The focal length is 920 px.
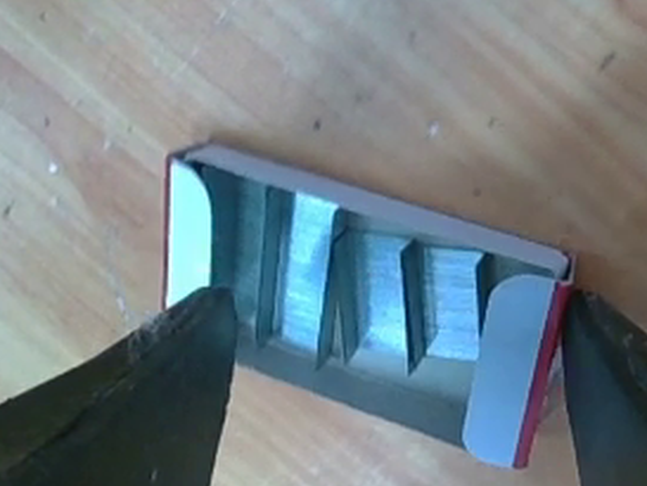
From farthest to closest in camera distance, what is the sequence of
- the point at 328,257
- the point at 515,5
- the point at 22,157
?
1. the point at 22,157
2. the point at 328,257
3. the point at 515,5

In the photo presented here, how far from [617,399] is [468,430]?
5.1cm

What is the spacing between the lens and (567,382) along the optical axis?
146 millimetres

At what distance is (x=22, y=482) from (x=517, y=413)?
8.9 cm

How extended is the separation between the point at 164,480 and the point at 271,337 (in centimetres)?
5.6

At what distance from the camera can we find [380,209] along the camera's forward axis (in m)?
0.15

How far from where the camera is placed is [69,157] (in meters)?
0.18

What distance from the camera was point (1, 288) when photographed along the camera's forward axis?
0.21 m

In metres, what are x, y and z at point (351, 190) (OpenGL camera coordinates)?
(0.005, 0.009, -0.157)

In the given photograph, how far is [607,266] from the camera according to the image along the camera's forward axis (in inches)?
5.60

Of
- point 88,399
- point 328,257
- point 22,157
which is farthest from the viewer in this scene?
point 22,157

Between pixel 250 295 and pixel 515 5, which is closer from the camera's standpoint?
pixel 515 5

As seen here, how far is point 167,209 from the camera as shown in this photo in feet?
0.56

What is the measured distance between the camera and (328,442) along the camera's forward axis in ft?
0.61

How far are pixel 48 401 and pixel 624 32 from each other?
0.289ft

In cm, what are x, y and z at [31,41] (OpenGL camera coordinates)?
(-5.4, 3.8, -17.7)

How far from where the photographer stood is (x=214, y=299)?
0.14m

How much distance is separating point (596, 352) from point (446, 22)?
5.4 cm

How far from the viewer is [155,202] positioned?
18.0cm

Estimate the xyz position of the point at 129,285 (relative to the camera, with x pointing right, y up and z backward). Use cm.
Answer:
(-3.9, -0.8, -19.3)

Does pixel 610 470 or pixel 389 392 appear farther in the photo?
pixel 389 392

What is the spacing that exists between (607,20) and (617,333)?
4.4 centimetres

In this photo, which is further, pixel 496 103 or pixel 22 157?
pixel 22 157
